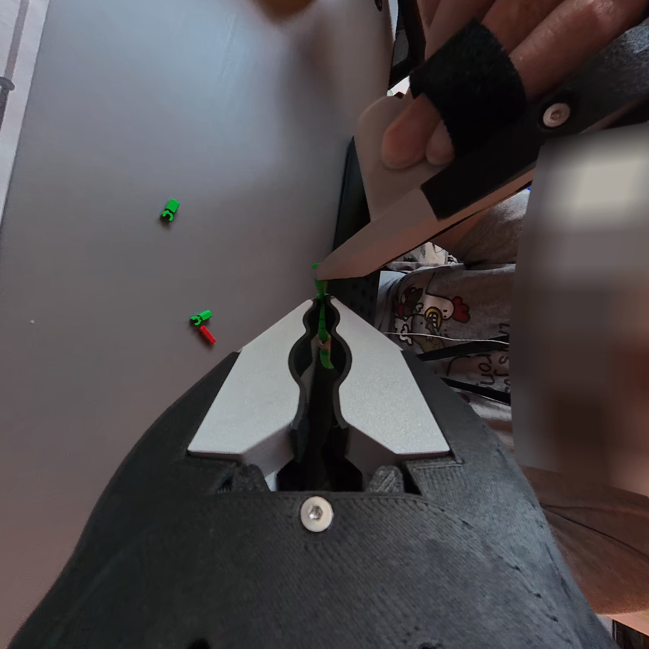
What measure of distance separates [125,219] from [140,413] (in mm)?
116

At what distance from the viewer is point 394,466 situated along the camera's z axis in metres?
0.063

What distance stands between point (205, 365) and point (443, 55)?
204 mm

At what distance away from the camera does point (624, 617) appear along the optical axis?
273.3 cm

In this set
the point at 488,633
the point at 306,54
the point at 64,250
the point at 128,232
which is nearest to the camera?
the point at 488,633

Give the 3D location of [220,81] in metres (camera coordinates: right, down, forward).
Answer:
(-0.078, -0.182, 0.204)

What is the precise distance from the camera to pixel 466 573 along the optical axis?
4.3 cm

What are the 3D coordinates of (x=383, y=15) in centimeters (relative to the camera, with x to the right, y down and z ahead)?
(8.8, -46.1, 40.6)

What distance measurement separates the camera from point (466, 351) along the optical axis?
1.166 feet

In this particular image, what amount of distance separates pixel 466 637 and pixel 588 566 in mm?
352

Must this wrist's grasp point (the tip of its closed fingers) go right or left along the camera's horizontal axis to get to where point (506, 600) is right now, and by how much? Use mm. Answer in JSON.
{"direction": "right", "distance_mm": 28}

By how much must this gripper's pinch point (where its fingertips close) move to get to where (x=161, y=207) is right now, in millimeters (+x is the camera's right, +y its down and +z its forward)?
(-103, -61, 21)

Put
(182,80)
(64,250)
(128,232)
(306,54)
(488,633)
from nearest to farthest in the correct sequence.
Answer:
(488,633)
(64,250)
(128,232)
(182,80)
(306,54)

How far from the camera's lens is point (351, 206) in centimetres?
32.9

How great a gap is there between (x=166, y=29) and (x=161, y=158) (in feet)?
0.269

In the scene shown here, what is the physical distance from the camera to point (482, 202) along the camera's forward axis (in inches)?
3.72

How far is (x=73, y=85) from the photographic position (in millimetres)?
139

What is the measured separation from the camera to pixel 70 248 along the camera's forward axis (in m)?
0.140

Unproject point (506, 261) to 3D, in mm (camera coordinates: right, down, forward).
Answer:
(232, -80, 348)

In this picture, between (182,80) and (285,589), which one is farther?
(182,80)

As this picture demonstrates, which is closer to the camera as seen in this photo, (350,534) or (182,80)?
(350,534)

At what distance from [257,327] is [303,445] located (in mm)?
138

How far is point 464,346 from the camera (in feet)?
1.168

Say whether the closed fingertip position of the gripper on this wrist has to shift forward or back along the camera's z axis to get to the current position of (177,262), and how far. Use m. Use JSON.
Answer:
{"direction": "forward", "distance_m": 0.029}

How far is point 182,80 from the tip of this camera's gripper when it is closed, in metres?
0.178

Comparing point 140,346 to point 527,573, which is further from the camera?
point 140,346

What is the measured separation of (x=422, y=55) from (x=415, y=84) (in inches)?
21.07
